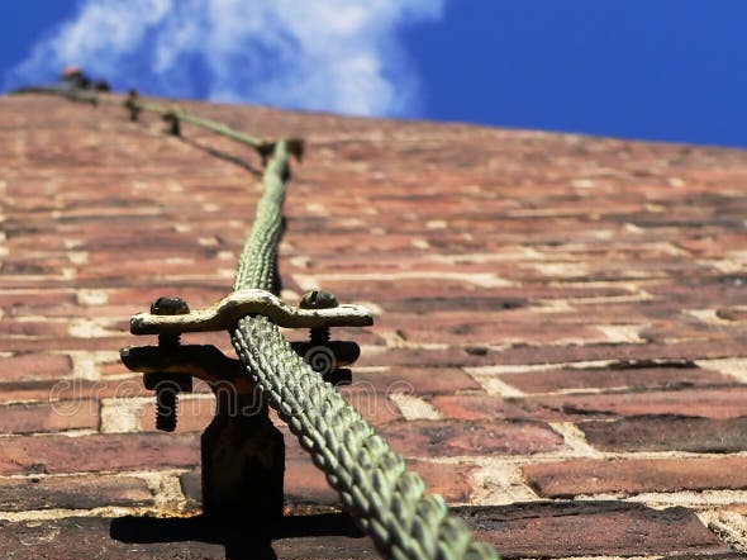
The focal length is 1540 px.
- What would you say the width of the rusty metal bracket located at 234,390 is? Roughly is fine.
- 8 cm
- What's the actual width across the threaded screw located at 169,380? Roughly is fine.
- 1 cm
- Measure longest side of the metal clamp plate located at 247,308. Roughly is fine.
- 8 cm
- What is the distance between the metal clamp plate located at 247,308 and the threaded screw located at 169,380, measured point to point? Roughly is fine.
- 4 cm
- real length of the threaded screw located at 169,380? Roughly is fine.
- 5 cm
